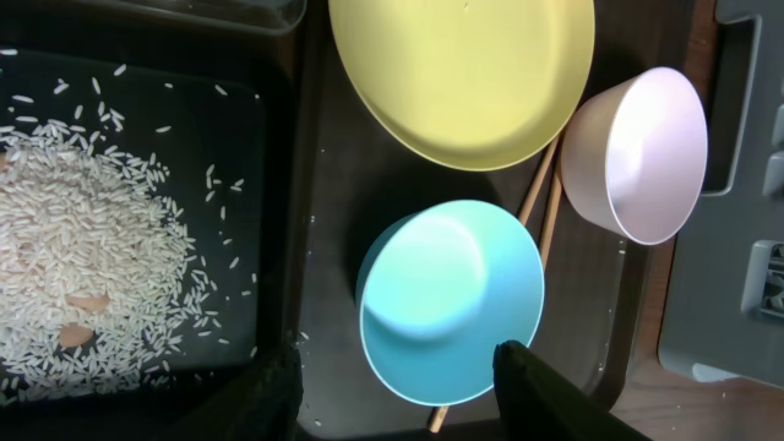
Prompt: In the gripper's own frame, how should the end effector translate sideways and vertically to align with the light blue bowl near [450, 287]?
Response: Right 0.037 m and down 0.085 m

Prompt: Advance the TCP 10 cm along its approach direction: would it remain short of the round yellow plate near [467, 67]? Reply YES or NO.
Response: YES

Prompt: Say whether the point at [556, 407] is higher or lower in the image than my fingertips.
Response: Lower

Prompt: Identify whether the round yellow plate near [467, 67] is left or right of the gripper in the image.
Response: Right

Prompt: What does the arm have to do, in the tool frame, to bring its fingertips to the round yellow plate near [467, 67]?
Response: Right 0.047 m, up 0.048 m and forward 0.205 m

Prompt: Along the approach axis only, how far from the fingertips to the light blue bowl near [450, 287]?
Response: About 0.150 m

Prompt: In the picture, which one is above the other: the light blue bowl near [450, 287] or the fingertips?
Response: The light blue bowl near [450, 287]

